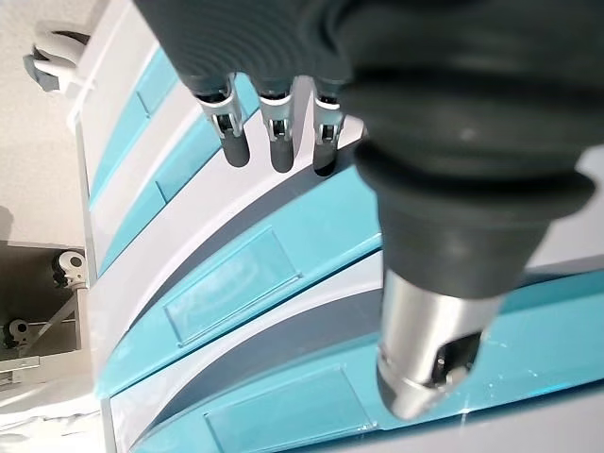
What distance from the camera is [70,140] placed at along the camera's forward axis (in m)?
0.761

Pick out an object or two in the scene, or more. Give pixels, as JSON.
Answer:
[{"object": "blue drawer fronts", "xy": [231, 284]}]
